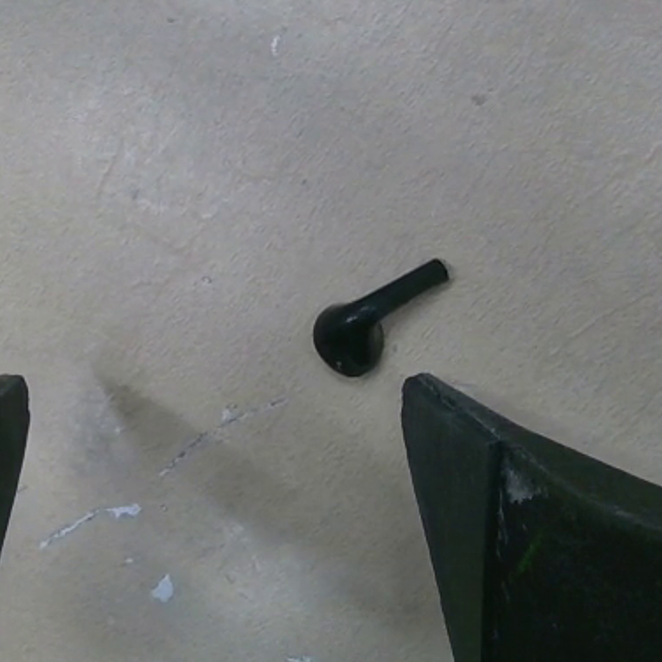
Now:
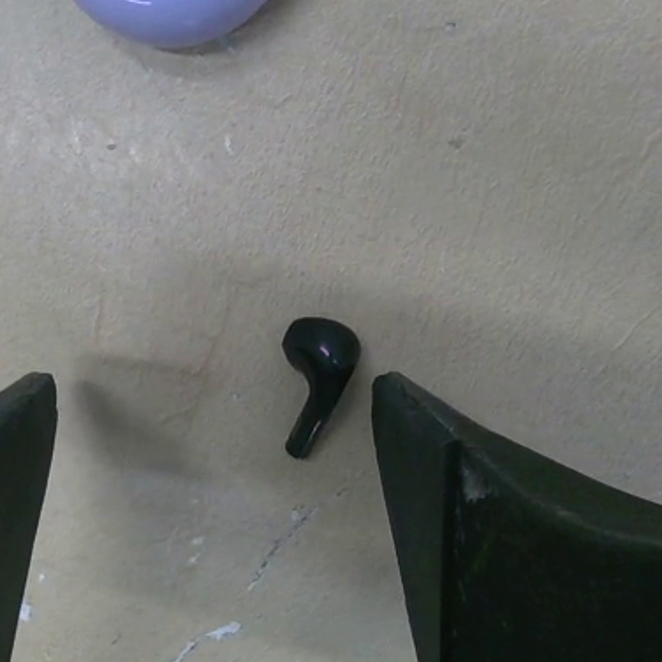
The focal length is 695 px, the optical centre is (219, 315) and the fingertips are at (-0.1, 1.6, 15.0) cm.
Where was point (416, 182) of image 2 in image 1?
[432, 126]
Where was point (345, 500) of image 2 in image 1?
[278, 412]
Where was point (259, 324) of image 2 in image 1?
[251, 218]
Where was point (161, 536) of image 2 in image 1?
[94, 398]
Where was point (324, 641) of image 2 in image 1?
[215, 549]
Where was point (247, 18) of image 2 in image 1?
out of view
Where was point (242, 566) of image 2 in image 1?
[161, 449]
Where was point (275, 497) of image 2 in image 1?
[213, 390]
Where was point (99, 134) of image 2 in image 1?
[163, 5]
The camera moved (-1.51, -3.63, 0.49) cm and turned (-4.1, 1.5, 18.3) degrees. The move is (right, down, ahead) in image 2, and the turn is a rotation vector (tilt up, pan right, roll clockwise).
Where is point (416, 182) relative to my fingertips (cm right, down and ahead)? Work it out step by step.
In image 1: (432, 126)
Lens distortion: small
Corrected for the turn = (432, 126) rotated by (4.1, -1.5, -18.3) degrees = (339, 17)
Parallax in y = 17 - 182 = -165 px
Pixels from centre = 17 - 315 = -298 px
Depth = (focal length * move down - pixels from centre * move ahead) / parallax = (695 * (-3.63) - (-298) * 0.49) / (-165) = (-2522.85 - (-146.02)) / (-165) = -2376.83 / (-165) = 14.4 cm
Right of the camera = (x - centre x) * depth / focal length = (416 - 219) * 14.4 / 695 = 4.1 cm
Down from the camera = (y - centre y) * depth / focal length = (182 - 315) * 14.4 / 695 = -2.8 cm
From the fingertips = (right, down, depth) - fingertips = (4.1, -2.8, 14.4) - (-0.1, 1.6, 15.0) = (4.2, -4.4, -0.6) cm
Between the fingers? no
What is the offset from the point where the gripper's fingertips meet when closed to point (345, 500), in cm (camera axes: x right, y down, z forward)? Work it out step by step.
In image 1: (278, 412)
Lens distortion: small
Corrected for the turn = (278, 412) rotated by (4.1, -1.5, -18.3) degrees = (279, 342)
Parallax in y = 342 - 500 = -158 px
Pixels from centre = 342 - 315 = 27 px
Depth = (focal length * move down - pixels from centre * move ahead) / parallax = (695 * (-3.63) - 27 * 0.49) / (-158) = (-2522.85 - 13.23) / (-158) = -2536.08 / (-158) = 16.1 cm
Right of the camera = (x - centre x) * depth / focal length = (345 - 219) * 16.1 / 695 = 2.9 cm
Down from the camera = (y - centre y) * depth / focal length = (500 - 315) * 16.1 / 695 = 4.3 cm
From the fingertips = (right, down, depth) - fingertips = (2.9, 4.3, 16.1) - (-0.1, 1.6, 15.0) = (3.0, 2.7, 1.1) cm
Between the fingers? no
